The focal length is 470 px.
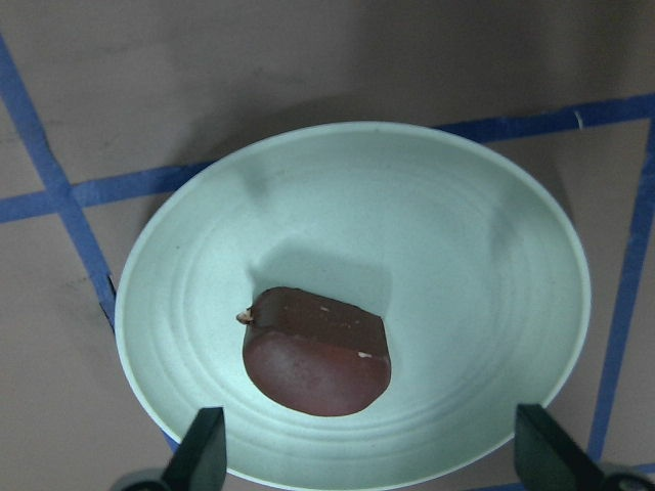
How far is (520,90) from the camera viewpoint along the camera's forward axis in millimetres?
178

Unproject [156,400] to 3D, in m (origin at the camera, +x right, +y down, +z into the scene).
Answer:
(-0.080, 0.071, 0.215)

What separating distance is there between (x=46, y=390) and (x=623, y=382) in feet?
1.01

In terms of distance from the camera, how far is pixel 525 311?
0.720ft

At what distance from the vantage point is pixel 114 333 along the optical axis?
0.738ft

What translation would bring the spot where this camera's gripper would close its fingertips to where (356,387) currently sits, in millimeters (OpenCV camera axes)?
(-2, 1, 36)

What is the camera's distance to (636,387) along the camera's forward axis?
0.26 meters

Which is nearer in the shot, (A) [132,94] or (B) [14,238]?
(A) [132,94]

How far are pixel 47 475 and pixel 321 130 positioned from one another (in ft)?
0.87

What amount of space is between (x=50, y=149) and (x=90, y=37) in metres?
0.05

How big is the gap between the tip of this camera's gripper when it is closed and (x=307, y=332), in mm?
42

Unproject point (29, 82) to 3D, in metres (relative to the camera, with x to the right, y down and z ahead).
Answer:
(-0.108, -0.058, 0.167)

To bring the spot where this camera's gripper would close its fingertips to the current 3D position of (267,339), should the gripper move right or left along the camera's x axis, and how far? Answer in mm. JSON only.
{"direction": "left", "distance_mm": 37}

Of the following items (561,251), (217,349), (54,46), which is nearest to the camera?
(54,46)

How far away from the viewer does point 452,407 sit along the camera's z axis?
0.824 feet

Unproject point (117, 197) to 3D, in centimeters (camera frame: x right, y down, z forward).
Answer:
(-8.6, -1.9, 19.0)

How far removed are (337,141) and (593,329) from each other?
169mm

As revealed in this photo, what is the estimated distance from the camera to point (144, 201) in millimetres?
192

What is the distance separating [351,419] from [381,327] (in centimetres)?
7.5

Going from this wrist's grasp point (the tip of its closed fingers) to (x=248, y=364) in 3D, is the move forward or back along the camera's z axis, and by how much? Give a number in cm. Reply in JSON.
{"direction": "forward", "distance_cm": 3.0}

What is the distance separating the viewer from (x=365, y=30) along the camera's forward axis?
16.5cm

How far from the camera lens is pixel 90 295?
213mm

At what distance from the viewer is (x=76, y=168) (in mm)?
183

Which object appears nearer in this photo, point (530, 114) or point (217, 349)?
point (530, 114)

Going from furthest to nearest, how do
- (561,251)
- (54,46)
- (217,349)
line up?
(217,349) > (561,251) > (54,46)

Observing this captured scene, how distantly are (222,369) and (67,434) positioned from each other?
10.4 cm
